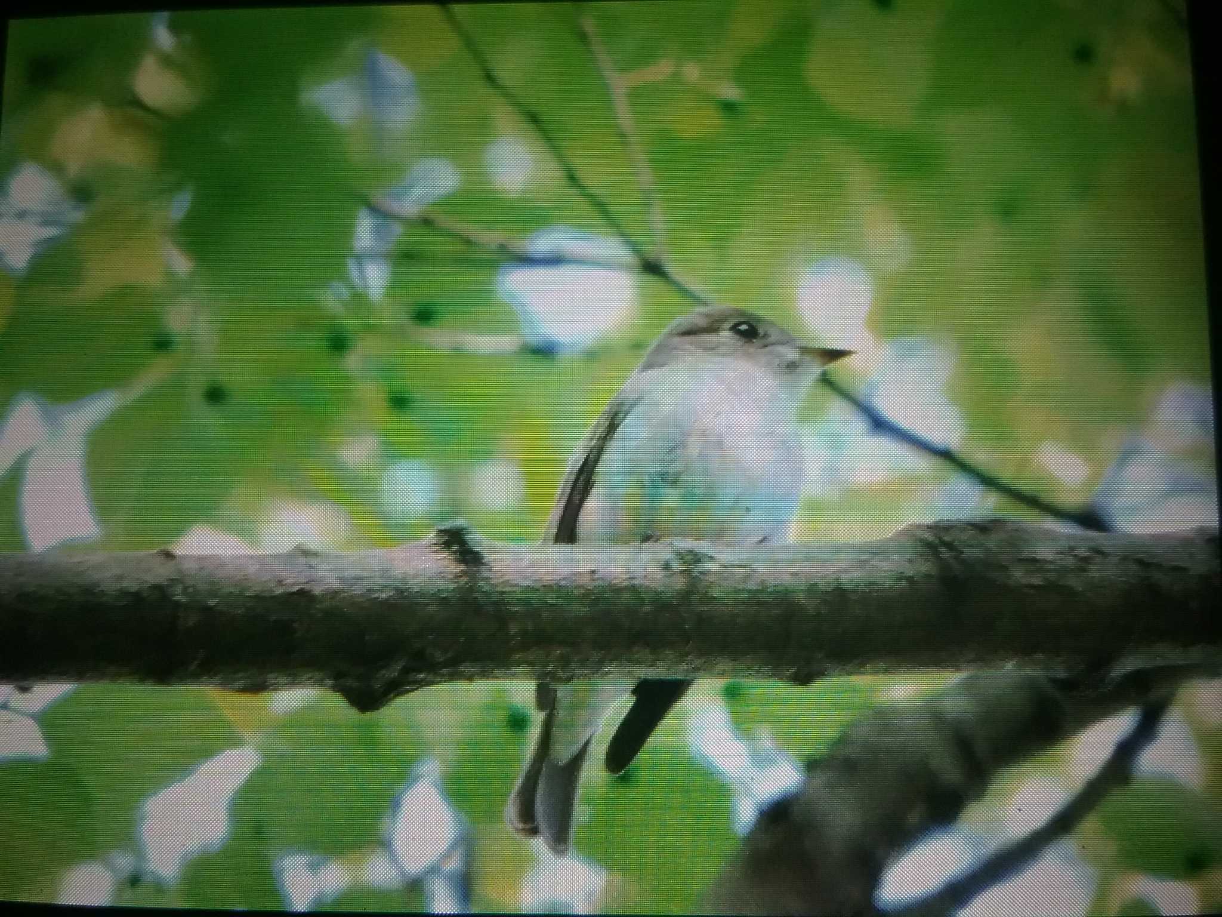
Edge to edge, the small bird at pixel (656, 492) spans four centimetres.
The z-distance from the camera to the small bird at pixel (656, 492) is thirty-three centimetres.
